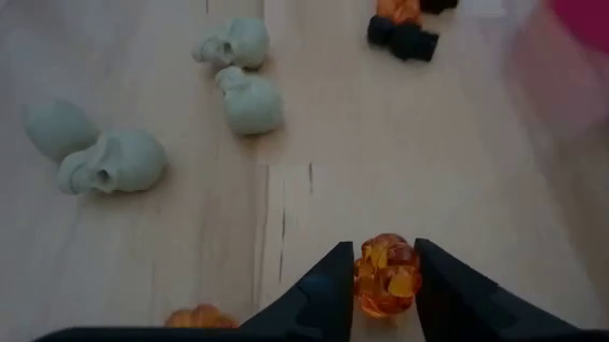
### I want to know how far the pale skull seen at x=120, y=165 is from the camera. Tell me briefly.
Roughly 11.8 centimeters.

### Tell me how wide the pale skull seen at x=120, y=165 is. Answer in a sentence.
My estimate is 2.1 centimeters.

